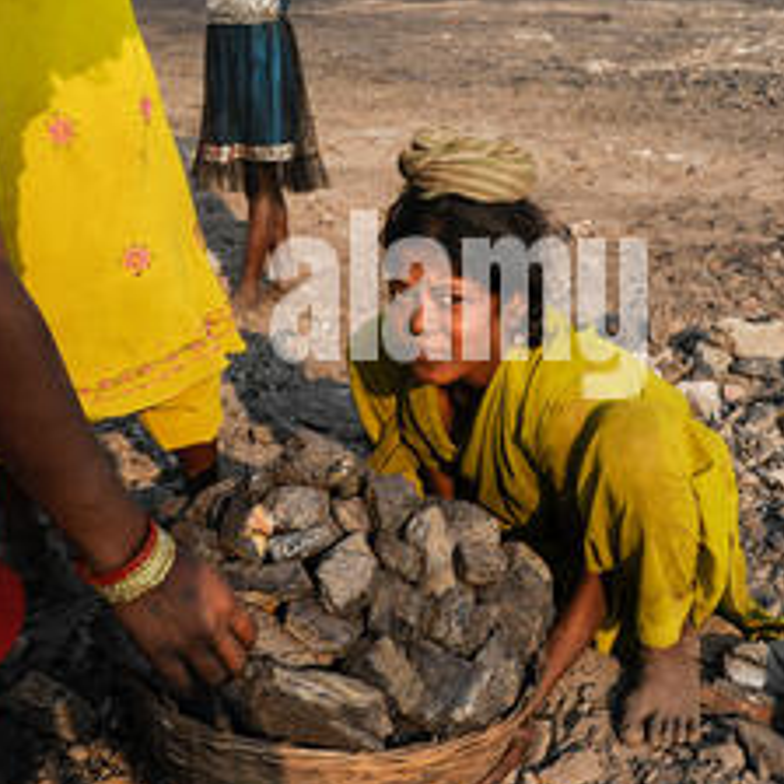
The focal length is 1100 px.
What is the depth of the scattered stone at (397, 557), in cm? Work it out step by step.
Opposite edges: (373, 541), (422, 569)
Real span ≈ 11.0 cm
Span in pixels = √((422 - 373)² + (569 - 541)²) = 56 px
Distance = focal length × real span / span in pixels = 1100 × 11.0 / 56 = 216.1 cm
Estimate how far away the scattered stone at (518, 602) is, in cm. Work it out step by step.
Opposite edges: (533, 550), (493, 636)
Real span ≈ 19.4 cm
Span in pixels = √((533 - 493)² + (636 - 550)²) = 95 px
Distance = focal length × real span / span in pixels = 1100 × 19.4 / 95 = 224.6 cm
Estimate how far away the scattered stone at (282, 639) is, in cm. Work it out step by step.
Opposite edges: (248, 605), (330, 664)
Real span ≈ 17.8 cm
Span in pixels = √((330 - 248)² + (664 - 605)²) = 101 px
Distance = focal length × real span / span in pixels = 1100 × 17.8 / 101 = 193.9 cm
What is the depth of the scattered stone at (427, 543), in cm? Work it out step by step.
Opposite edges: (420, 509), (444, 591)
Real span ≈ 16.9 cm
Span in pixels = √((444 - 420)² + (591 - 509)²) = 85 px
Distance = focal length × real span / span in pixels = 1100 × 16.9 / 85 = 218.7 cm
